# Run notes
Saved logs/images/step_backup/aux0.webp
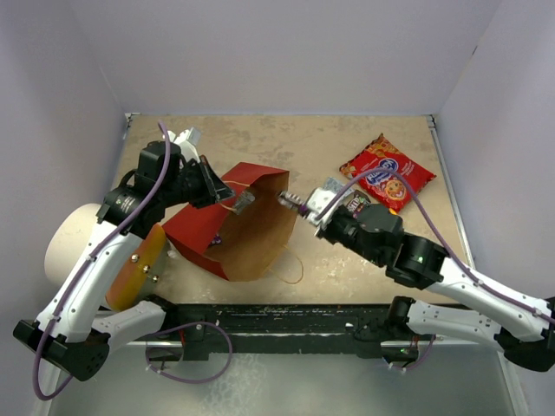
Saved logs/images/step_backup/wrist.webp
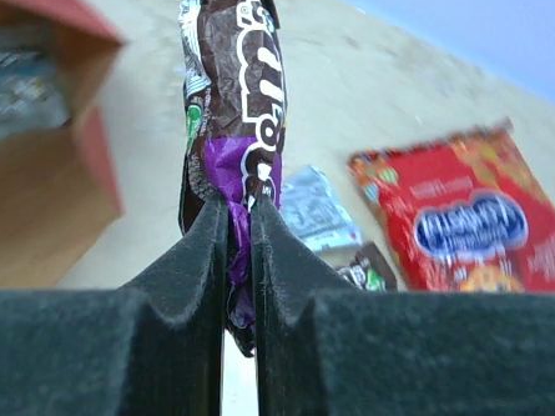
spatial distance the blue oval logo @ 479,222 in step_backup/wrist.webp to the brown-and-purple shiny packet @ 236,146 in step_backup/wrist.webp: 42 centimetres
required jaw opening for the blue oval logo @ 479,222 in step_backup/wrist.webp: 6 centimetres
